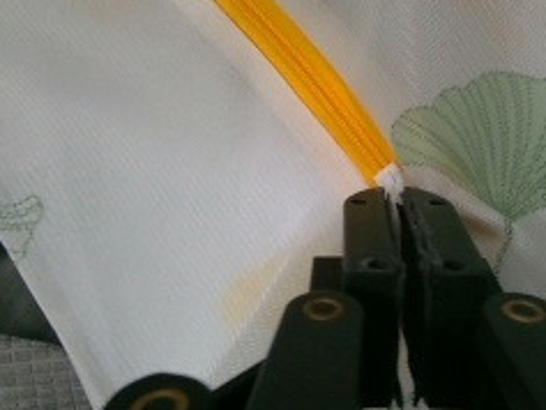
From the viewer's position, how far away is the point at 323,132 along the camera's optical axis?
0.466 feet

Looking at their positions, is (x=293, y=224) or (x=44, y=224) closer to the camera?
(x=293, y=224)

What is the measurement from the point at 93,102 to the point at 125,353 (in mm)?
84

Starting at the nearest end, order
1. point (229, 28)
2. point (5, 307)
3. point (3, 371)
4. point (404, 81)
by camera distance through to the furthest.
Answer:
1. point (404, 81)
2. point (229, 28)
3. point (3, 371)
4. point (5, 307)

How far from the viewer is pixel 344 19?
0.146m

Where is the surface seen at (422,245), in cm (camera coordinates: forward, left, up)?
(8.5, -2.6, -0.7)

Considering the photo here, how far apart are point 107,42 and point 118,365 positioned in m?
0.107

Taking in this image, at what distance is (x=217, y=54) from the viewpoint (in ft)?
0.535

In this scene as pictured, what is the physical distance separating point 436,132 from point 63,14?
13.7 cm

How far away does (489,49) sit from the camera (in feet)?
0.396

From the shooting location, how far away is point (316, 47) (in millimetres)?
149

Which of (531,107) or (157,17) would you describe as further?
(157,17)

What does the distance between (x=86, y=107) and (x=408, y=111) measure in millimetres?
109

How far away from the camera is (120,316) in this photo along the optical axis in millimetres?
173

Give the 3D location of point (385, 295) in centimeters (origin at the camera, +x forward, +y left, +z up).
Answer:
(7.6, -1.8, -1.4)

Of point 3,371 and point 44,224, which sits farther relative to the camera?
point 3,371

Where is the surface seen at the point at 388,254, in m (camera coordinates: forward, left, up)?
(0.081, -0.019, -0.008)

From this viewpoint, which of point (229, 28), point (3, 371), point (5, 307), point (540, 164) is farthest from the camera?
point (5, 307)

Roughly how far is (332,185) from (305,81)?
0.100 feet

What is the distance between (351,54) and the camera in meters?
0.144

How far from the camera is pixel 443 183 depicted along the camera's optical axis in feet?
0.425

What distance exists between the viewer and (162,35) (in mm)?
170

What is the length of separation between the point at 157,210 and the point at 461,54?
10.5cm
